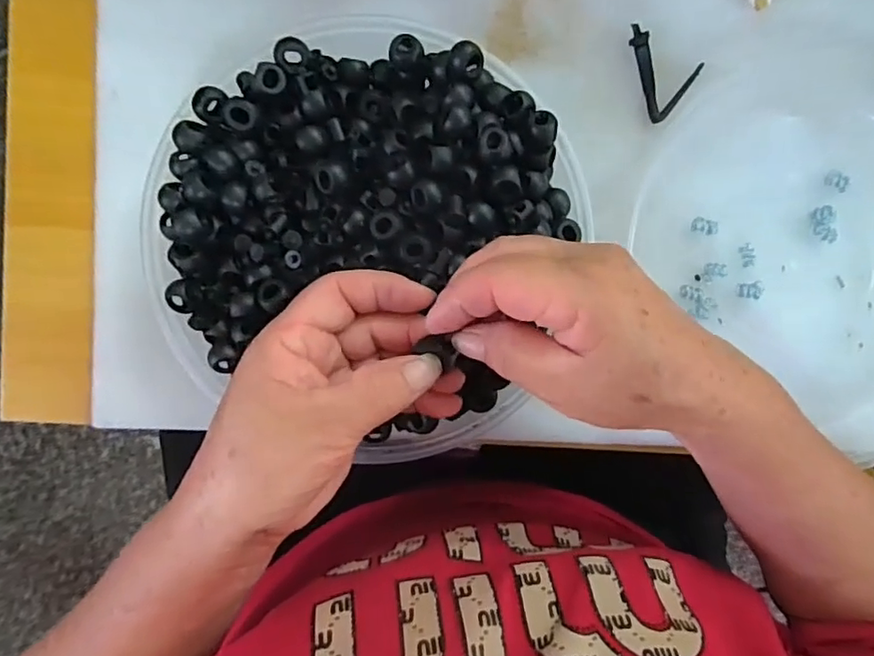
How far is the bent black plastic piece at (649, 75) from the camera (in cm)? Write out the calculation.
Endpoints: (631, 26), (702, 70)
Actual span ~ 5.0 cm
Apparent span = sqrt((702 - 631)**2 + (70 - 26)**2) = 84 px
Focal length ~ 570 px
Depth = focal length * actual span / apparent span = 570 * 5.0 / 84 = 33.9 cm
